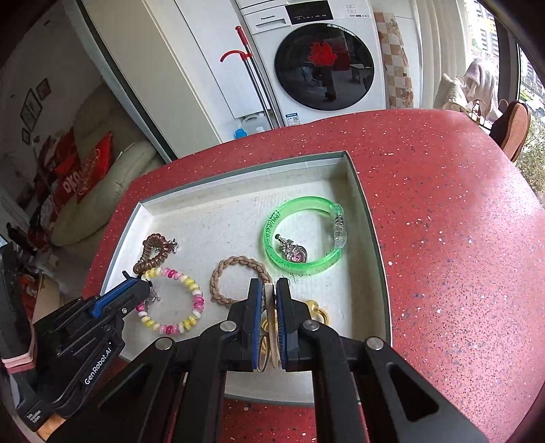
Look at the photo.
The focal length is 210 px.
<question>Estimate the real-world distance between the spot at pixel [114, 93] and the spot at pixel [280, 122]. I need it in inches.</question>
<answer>35.2 in.</answer>
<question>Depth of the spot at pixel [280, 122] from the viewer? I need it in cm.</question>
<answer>103.8 cm.</answer>
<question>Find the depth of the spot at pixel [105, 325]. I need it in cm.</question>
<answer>10.6 cm.</answer>
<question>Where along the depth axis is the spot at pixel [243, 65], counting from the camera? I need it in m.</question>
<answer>0.806 m.</answer>
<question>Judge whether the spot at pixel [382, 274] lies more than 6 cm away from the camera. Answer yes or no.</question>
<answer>Yes.</answer>
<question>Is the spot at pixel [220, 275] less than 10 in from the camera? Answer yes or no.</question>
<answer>Yes.</answer>
